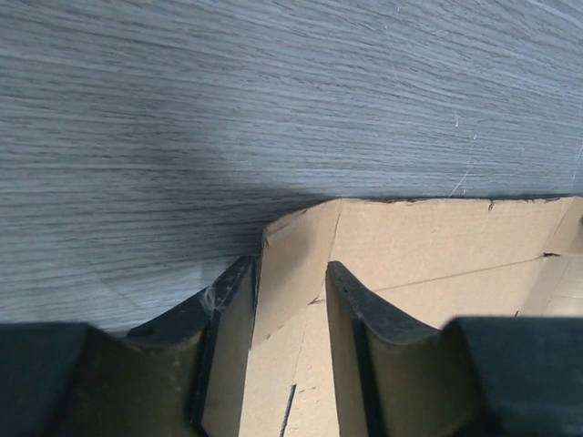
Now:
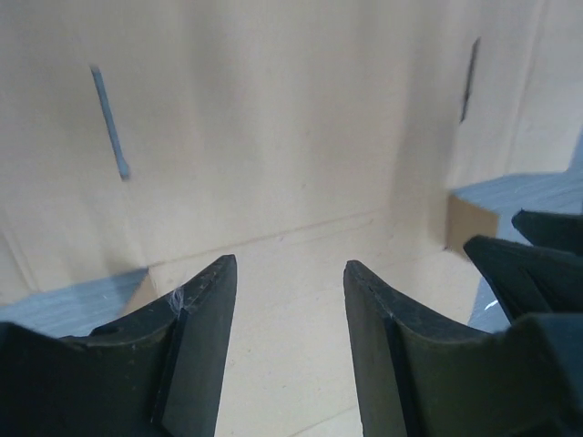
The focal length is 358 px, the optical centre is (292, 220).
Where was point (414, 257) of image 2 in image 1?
out of view
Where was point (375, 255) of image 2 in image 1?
out of view
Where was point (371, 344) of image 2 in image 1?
on the gripper
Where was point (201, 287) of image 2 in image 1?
on the gripper
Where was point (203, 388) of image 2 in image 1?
on the gripper
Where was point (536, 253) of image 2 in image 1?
moved
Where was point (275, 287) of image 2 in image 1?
out of view
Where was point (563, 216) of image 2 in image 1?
out of view
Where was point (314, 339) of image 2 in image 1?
out of view
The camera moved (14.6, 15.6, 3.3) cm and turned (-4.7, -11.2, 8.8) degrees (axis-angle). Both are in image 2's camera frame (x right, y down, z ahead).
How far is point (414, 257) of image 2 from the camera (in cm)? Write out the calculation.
In image 1: out of view, so can't triangulate
Depth: about 33.5 cm
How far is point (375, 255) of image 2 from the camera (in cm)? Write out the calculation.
In image 1: out of view, so can't triangulate
Depth: about 31.3 cm
